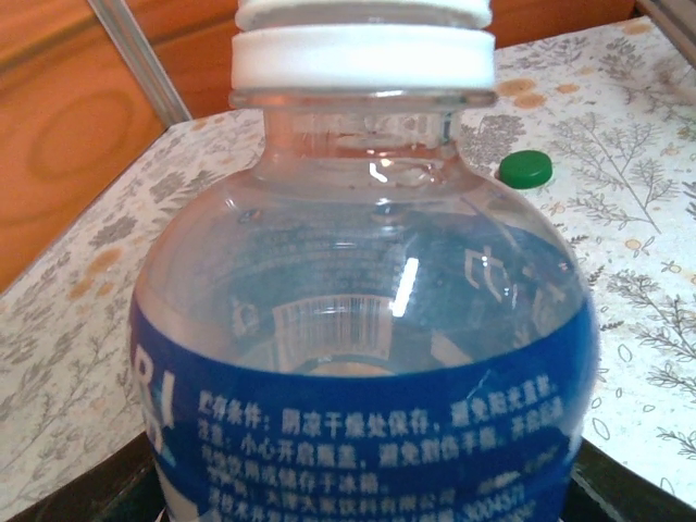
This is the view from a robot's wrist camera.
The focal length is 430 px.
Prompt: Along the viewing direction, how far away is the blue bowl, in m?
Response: I can't spot any blue bowl.

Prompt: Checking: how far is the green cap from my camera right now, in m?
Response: about 0.335 metres

